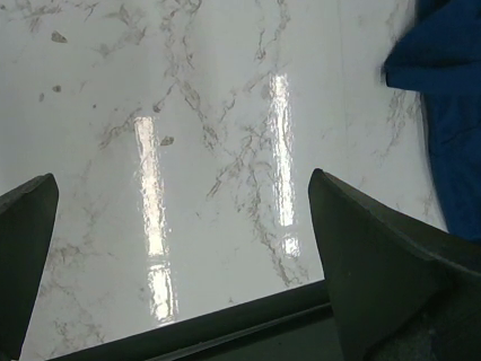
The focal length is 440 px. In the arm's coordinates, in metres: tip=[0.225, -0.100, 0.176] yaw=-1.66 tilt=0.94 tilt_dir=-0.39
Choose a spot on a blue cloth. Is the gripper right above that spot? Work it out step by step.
Blue cloth: at (469, 55)
Going straight down, the gripper lands at: (91, 155)
Error right in the image: about 0.334 m
Error up in the image: about 0.084 m
Image right, in the arm's axes = (cos(yaw), sin(yaw)) = (cos(-1.66), sin(-1.66)) = (-0.089, -0.996)
Image up, in the arm's axes = (-sin(yaw), cos(yaw)) = (0.996, -0.089)
Move = error right * image right + error up * image up = 0.334 * (-0.089, -0.996) + 0.084 * (0.996, -0.089) = (0.054, -0.340) m
Target = tip + move = (0.225, -0.100) + (0.054, -0.340) = (0.279, -0.440) m
Length of the move = sqrt(0.054^2 + (-0.340)^2) = 0.344 m
Lined up (within 0.02 m)? 0.344 >= 0.02, so no
